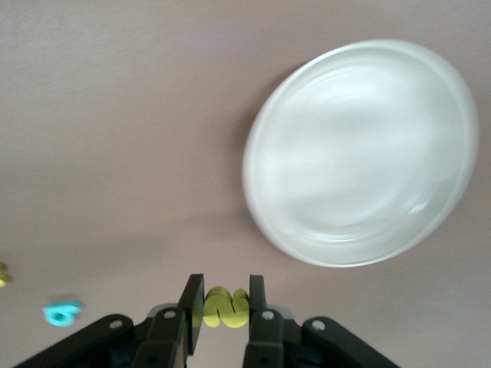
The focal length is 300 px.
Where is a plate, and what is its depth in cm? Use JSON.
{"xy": [362, 145], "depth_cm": 26.8}
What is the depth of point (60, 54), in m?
0.228
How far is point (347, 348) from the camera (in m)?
0.097
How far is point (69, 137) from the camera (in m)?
0.249
